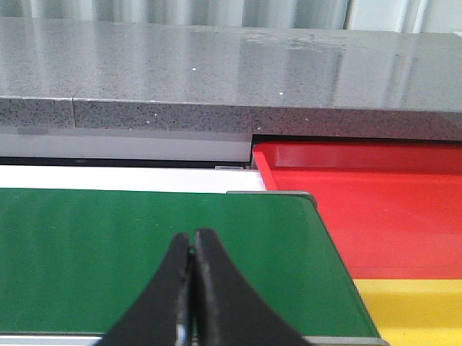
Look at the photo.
With sorted(objs, key=lambda o: o.x), would the yellow tray at pixel (x=416, y=313) appear before or after a detection at the image's centre column?
Options: after | before

after

Suppose the red tray at pixel (x=389, y=198) gets bumped rightward in the photo. Does that move it toward the centre?
Options: yes | no

no

